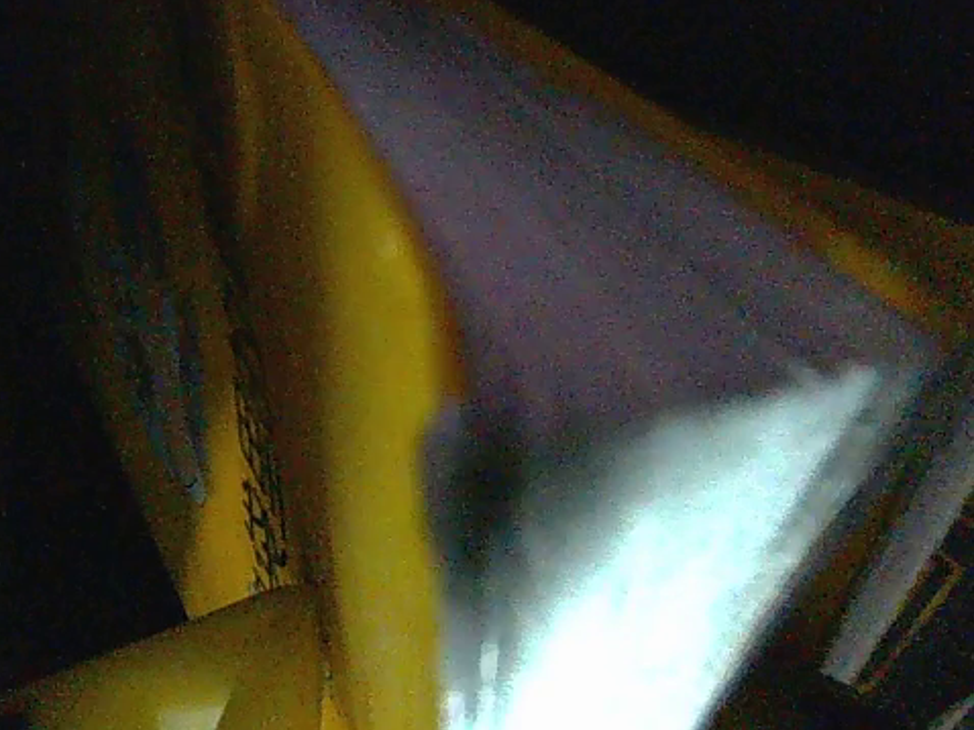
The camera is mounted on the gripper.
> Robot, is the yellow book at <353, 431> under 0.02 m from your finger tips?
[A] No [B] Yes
[A]
